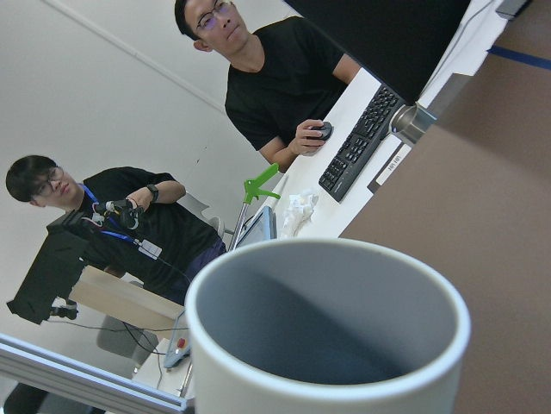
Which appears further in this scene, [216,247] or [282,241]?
[216,247]

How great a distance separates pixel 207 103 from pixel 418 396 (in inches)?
95.30

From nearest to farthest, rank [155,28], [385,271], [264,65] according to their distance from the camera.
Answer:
[385,271], [264,65], [155,28]

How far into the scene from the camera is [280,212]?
1.172 m

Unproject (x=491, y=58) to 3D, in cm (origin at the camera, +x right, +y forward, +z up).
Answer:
(27.4, 50.8, 18.8)

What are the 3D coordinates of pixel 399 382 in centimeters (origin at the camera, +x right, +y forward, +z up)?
(2.8, 9.1, -4.0)

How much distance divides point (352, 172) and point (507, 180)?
19.11 inches

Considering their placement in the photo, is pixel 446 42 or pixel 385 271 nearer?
pixel 385 271

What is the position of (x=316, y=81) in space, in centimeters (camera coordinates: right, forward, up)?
(13.8, 138.9, 43.2)

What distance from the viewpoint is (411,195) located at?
0.515 metres

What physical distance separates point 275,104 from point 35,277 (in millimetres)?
993

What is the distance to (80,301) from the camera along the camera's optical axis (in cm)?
136.4

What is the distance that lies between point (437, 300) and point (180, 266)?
1651mm

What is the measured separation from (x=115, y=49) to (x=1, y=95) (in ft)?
2.267

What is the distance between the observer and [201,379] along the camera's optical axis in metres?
0.107

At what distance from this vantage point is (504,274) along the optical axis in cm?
34.9

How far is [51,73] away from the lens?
2205 mm

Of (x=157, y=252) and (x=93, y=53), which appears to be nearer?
(x=157, y=252)

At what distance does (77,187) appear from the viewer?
5.262 ft

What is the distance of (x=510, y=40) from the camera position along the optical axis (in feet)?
1.612

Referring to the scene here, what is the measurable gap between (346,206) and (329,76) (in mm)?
696

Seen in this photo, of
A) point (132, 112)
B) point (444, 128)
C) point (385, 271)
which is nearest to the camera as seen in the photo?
point (385, 271)

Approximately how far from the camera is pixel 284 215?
3.716ft
